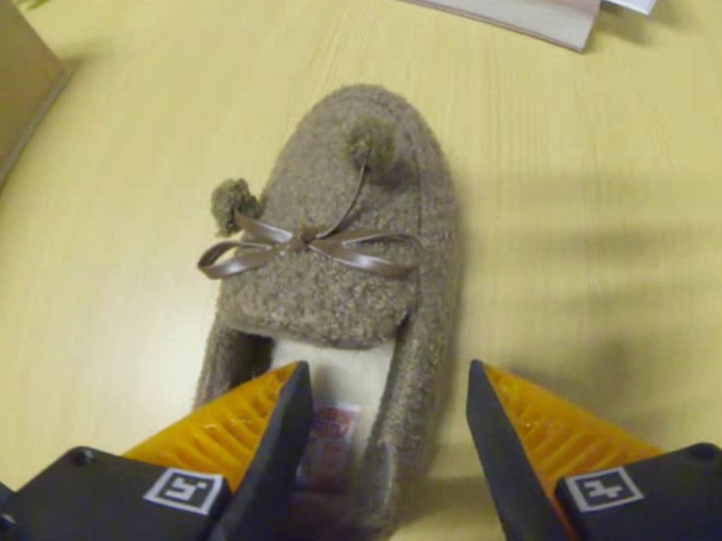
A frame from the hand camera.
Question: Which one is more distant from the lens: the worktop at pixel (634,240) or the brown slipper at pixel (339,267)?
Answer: worktop

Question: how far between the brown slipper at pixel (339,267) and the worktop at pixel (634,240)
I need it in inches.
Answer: 6.5

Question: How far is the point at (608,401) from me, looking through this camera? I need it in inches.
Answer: 7.3

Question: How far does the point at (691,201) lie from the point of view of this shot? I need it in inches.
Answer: 8.2

